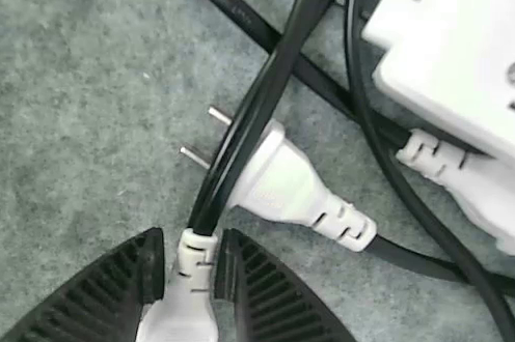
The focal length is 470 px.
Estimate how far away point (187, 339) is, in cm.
12.3
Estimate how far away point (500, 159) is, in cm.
10.9
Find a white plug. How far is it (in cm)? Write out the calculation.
Position in the image: (279, 188)
Edges: (248, 163), (375, 226)
Apparent size = √((375 − 248)² + (226 − 163)²) = 142 px
True size ≈ 3.7 cm
Distance from the camera = focal length × true size ÷ apparent size = 470 × 3.7 ÷ 142 = 12.2 cm
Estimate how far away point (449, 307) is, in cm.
13.7
